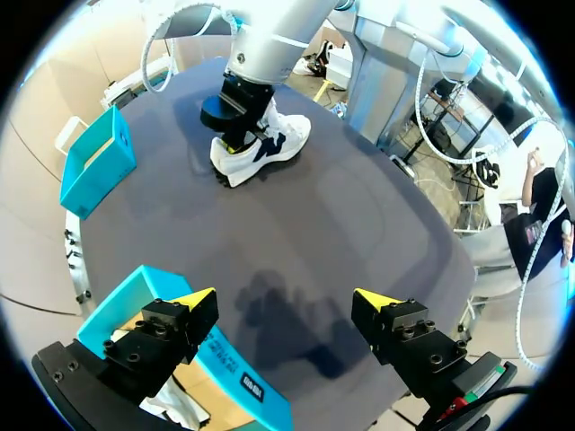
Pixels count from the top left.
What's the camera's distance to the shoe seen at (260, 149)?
approximately 41 cm
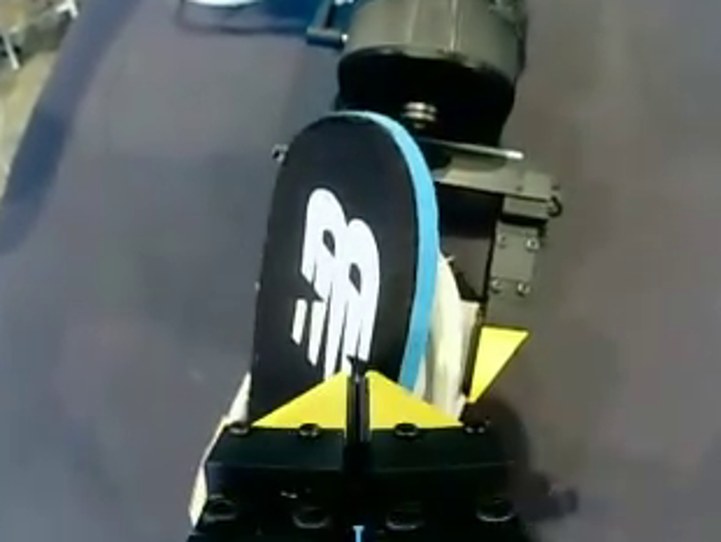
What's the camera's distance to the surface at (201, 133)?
approximately 31 cm
